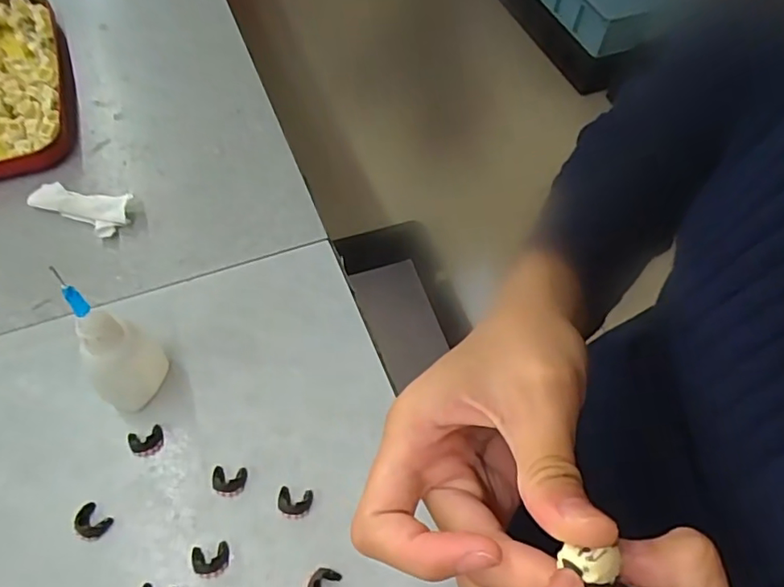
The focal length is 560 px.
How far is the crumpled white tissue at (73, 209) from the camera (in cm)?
36.2
